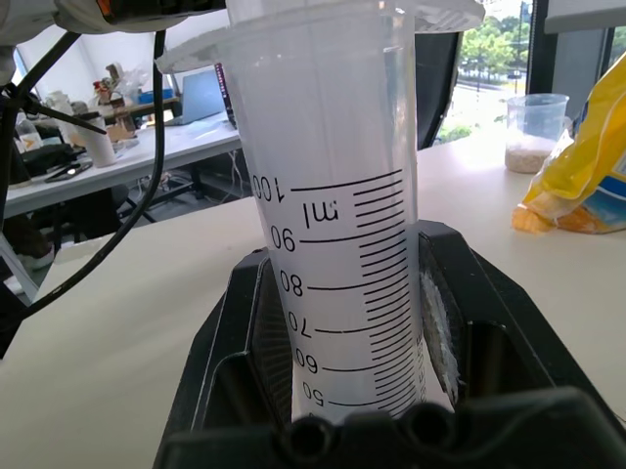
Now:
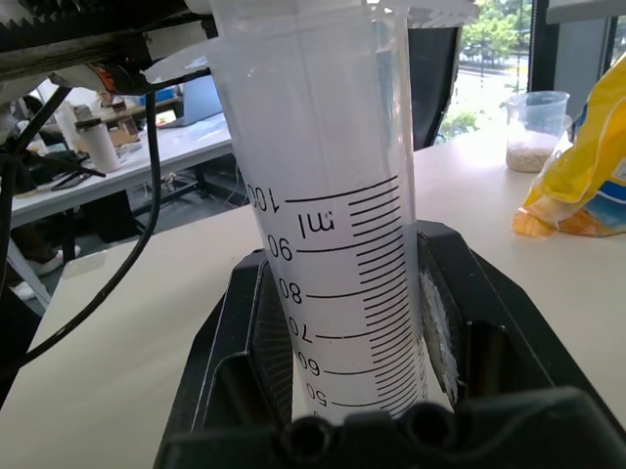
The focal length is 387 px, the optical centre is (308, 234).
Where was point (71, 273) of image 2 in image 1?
[64, 259]
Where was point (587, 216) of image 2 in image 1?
[586, 213]
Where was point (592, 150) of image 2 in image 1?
[593, 146]
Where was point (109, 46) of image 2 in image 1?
out of view
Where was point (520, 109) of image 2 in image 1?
[520, 110]
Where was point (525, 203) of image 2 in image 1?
[525, 200]
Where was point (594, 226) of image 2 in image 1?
[592, 223]
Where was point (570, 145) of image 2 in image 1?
[571, 141]
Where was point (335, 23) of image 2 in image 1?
moved
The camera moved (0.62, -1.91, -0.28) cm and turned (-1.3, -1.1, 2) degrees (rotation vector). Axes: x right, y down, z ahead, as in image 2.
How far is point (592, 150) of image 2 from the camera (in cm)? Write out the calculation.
Match in image 1: (593, 146)
Lens distortion: small
Without the rotation = (593, 146) rotated by (1.3, 1.1, -2) degrees = (603, 125)
Parallax in y = 125 - 150 = -25 px
Pixels from centre = 125 - 234 = -109 px
Depth = (focal length * move down - pixels from centre * move ahead) / parallax = (387 * (-1.91) - (-109) * (-0.28)) / (-25) = (-739.17 - 30.52) / (-25) = -769.69 / (-25) = 30.8 cm
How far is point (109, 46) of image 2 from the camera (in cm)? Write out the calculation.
Match in image 1: out of view, so can't triangulate
Depth by eye ≈ 9.9 cm
